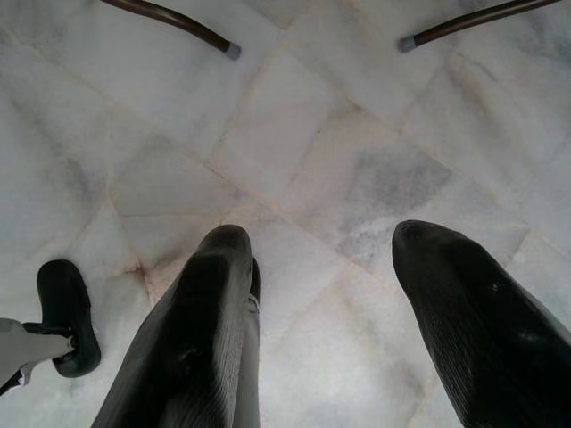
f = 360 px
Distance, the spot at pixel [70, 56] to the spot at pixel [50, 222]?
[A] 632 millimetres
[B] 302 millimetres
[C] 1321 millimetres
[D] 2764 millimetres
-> B
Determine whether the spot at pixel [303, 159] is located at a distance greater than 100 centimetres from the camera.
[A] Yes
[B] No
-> B
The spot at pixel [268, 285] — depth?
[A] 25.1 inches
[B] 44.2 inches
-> A
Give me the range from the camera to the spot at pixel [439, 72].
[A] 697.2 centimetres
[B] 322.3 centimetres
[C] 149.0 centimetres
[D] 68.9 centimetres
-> D
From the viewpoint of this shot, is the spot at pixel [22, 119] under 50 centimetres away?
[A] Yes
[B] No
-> B
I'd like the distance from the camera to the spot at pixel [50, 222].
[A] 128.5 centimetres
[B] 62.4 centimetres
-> B
